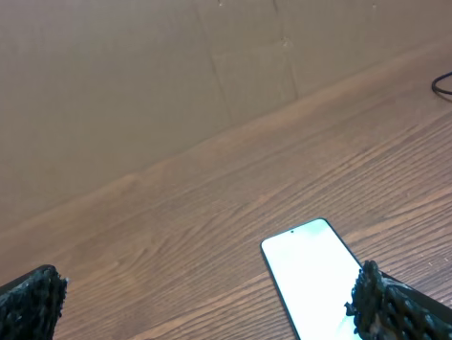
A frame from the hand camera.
Right now, the smartphone near x=312, y=263 is 0.227 m from the gripper tips.
